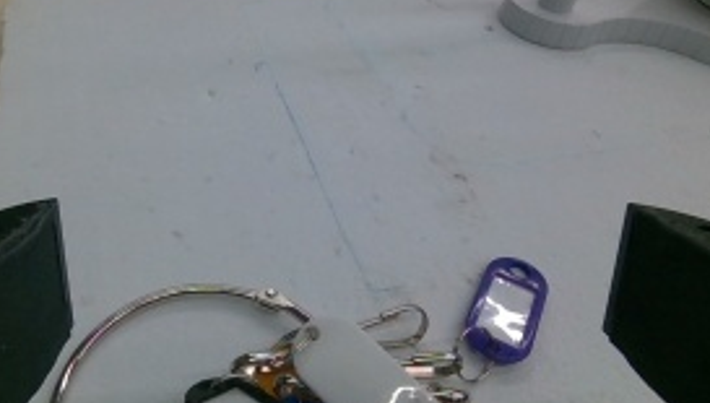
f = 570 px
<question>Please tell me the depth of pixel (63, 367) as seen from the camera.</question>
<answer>0.160 m</answer>
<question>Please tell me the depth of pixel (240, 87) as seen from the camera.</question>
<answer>0.273 m</answer>
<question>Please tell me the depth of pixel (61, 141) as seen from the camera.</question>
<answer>0.226 m</answer>
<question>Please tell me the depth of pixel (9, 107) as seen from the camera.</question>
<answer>0.237 m</answer>
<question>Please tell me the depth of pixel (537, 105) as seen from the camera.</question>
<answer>0.302 m</answer>
